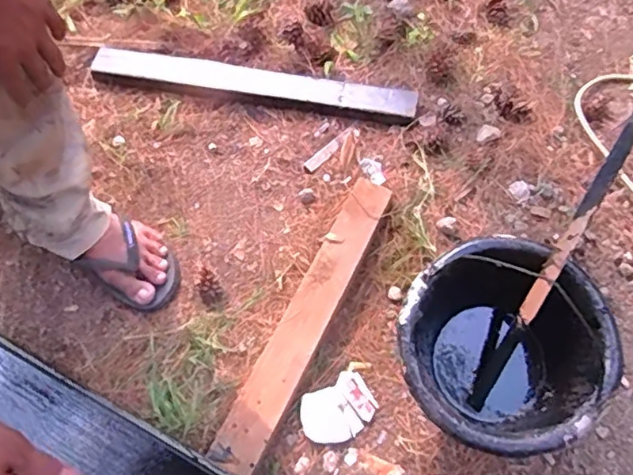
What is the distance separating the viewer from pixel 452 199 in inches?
35.99

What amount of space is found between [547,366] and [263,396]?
0.38 metres

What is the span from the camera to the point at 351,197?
0.90 meters

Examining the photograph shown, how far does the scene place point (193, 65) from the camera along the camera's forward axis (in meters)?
1.60

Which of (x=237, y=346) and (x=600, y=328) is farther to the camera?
(x=237, y=346)

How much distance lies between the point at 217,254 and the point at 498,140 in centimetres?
49.2

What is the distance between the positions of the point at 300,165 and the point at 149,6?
0.43m

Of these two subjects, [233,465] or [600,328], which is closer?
[600,328]

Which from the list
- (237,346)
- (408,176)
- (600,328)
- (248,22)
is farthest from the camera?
(248,22)

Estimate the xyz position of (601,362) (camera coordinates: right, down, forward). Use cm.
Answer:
(33.2, 14.5, 66.1)

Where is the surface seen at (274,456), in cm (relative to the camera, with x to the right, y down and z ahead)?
(-5.2, 28.8, 78.8)

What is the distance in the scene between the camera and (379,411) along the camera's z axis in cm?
81.1

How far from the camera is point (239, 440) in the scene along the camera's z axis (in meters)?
0.76

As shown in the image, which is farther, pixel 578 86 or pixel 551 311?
pixel 578 86

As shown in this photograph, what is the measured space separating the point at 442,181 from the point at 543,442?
0.43 metres

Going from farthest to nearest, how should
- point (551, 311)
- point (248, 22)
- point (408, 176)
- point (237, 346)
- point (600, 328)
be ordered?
point (248, 22) > point (408, 176) > point (237, 346) > point (551, 311) > point (600, 328)

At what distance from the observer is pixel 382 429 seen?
0.80m

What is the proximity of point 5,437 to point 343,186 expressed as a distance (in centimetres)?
61.6

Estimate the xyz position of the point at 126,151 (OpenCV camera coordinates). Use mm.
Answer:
(-316, -145, 1008)

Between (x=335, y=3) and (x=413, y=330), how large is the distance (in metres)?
0.70

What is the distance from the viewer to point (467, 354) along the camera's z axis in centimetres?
85.6

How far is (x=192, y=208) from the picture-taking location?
0.97 m

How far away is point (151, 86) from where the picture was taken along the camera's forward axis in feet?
3.49
